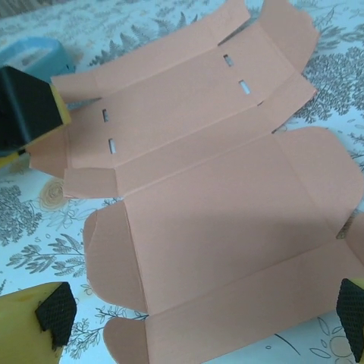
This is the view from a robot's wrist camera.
[request] Fingertips to the box at [216, 197], what's the distance? Answer in meters. Number only.
[reply] 0.148
